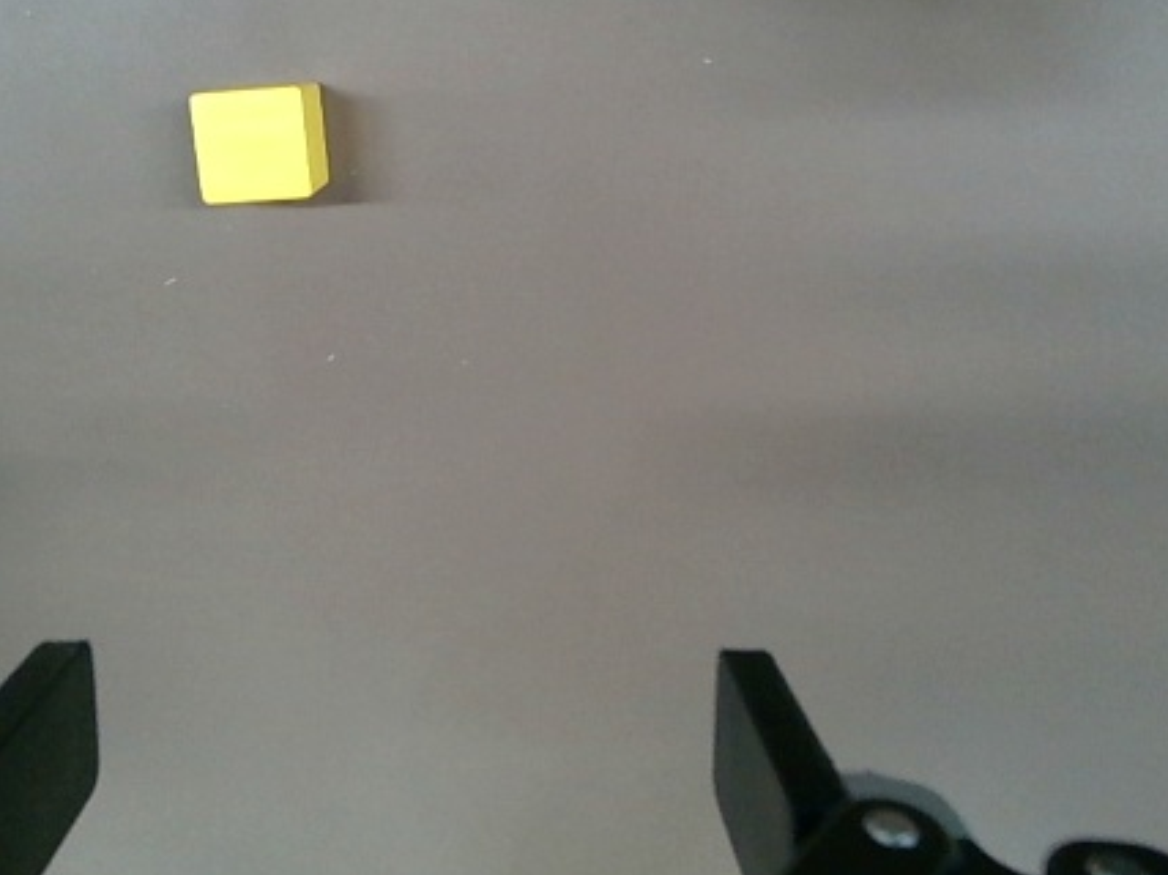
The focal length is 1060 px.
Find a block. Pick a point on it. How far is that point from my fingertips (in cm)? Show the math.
Where the fingertips would meet: at (415, 676), depth ~ 16.4 cm
Block: at (263, 146), depth ~ 46.3 cm
Forward = object depth - fingertip depth = 46.3 - 16.4 = 29.9 cm
Right of the fingertips ~ -8.6 cm
Down from the fingertips ~ -12.3 cm
Straight-line distance = sqrt(forward**2 + right**2 + down**2) = sqrt(29.9**2 + (-8.6)**2 + (-12.3)**2) = 33.5 cm
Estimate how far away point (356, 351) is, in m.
0.533
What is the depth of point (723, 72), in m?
0.489
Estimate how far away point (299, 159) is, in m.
0.463
